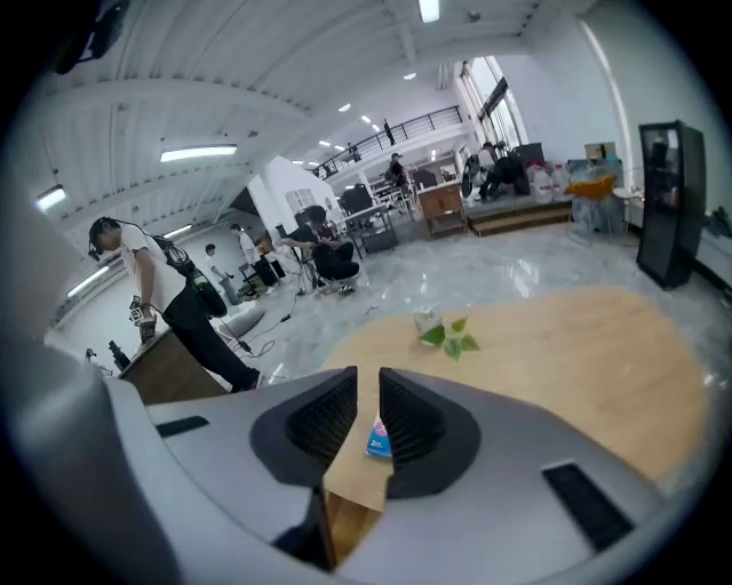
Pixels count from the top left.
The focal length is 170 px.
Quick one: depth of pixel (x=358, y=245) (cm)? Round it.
347 centimetres
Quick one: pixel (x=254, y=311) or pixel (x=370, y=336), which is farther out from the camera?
pixel (x=254, y=311)
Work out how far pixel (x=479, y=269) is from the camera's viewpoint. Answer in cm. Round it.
143 centimetres
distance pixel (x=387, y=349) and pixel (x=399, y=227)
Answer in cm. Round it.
288 centimetres
